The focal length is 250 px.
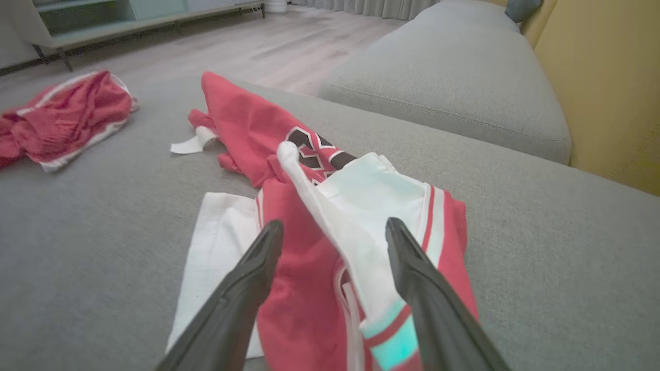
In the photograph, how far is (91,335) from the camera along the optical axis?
164 mm

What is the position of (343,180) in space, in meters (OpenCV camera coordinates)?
(0.010, -0.019, 0.192)

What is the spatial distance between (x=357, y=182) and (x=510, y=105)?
1.629ft

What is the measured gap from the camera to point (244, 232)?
0.20 meters

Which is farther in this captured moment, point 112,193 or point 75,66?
point 75,66

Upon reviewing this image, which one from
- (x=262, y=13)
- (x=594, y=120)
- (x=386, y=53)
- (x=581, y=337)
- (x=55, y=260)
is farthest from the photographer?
(x=262, y=13)

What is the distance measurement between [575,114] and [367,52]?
1.712 feet

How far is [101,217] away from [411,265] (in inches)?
10.75

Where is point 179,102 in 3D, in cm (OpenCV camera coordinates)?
(-23.2, -15.9, 38.5)

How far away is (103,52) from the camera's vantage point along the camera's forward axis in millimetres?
1726

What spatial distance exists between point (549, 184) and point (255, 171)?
32.1 cm

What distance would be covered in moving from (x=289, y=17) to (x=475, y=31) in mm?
2529

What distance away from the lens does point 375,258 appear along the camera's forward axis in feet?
0.42

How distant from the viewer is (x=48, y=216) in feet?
0.74

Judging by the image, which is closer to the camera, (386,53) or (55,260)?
(55,260)

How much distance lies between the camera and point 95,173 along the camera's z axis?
0.864 ft

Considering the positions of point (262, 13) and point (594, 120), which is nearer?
point (594, 120)

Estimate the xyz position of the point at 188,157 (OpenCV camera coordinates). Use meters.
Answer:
(-0.156, -0.053, 0.279)

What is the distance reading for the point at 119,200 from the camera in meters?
0.24

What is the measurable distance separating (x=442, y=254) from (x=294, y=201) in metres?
0.11

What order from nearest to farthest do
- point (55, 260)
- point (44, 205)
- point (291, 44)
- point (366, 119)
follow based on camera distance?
point (55, 260) < point (44, 205) < point (366, 119) < point (291, 44)

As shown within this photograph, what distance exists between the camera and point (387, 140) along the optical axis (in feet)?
1.07

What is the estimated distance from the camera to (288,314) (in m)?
0.14
